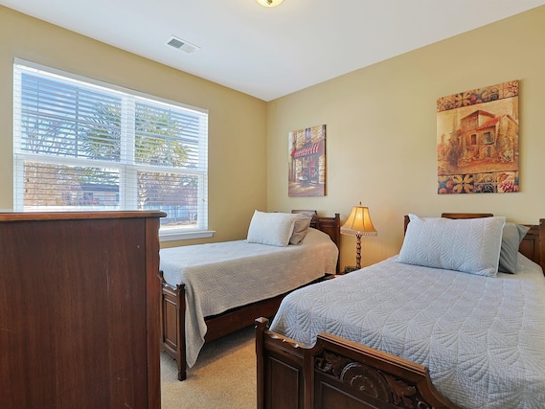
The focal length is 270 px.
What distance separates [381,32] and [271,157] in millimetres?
2144

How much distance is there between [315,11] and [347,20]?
0.30 meters

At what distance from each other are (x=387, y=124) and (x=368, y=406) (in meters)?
2.64

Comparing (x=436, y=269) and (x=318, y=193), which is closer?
(x=436, y=269)

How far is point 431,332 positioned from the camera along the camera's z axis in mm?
1035

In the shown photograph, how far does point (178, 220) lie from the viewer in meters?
3.30

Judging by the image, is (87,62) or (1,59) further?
(87,62)

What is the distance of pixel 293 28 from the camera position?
2407 millimetres

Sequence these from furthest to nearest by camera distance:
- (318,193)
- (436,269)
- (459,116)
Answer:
(318,193), (459,116), (436,269)

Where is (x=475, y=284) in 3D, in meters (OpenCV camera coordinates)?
(1.19, 0.47, 1.58)

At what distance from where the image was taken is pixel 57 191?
2.47 metres

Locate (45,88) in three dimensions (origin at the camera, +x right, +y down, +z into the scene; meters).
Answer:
(-1.95, -1.00, 2.41)

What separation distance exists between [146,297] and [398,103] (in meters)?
2.95

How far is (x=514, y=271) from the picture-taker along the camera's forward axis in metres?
1.79

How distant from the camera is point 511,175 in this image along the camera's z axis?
218 cm

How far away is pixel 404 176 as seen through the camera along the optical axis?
280 centimetres

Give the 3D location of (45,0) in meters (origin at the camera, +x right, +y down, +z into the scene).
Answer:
(-1.74, -1.56, 2.14)

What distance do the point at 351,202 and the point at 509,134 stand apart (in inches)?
60.6

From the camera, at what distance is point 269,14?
7.35ft

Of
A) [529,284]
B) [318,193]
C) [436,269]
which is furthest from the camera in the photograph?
[318,193]

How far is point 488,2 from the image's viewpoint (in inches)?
80.5

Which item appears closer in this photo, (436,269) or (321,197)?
(436,269)

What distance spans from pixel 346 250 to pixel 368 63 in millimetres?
2143
